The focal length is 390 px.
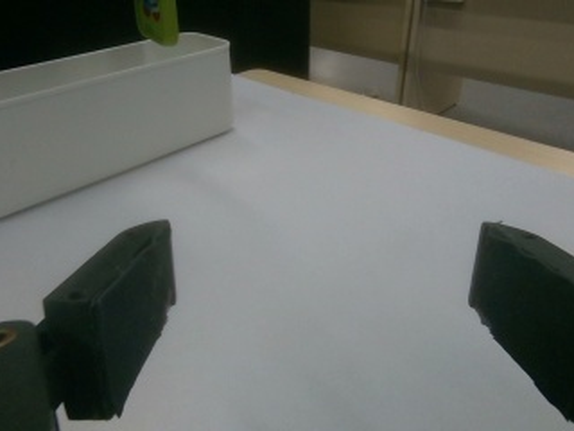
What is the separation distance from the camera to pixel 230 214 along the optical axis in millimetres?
323

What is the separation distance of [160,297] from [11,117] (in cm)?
30.0

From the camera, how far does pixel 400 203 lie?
1.063 ft

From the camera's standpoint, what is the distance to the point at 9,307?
25.2 cm

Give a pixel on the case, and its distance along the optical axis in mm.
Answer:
[156, 20], 363 mm

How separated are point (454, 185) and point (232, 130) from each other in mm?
251

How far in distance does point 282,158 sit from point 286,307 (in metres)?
0.191

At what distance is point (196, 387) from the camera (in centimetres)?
20.3

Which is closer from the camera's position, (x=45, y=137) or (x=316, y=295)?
(x=316, y=295)

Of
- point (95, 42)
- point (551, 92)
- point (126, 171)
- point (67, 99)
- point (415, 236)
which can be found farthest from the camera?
point (551, 92)

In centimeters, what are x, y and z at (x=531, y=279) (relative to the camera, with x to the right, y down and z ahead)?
(4.9, 1.3, 7.8)

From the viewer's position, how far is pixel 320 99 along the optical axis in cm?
56.4

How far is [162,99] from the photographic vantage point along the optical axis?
373 mm

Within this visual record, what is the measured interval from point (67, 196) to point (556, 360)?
382 millimetres

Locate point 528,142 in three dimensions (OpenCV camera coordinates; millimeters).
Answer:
(273, -82, 438)

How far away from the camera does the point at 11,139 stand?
1.007 feet

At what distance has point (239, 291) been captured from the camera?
255mm

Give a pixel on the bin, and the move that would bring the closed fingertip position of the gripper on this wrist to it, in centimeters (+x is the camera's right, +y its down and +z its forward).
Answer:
(76, 115), offset (-18.8, -9.1, 21.8)

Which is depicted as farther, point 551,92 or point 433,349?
point 551,92
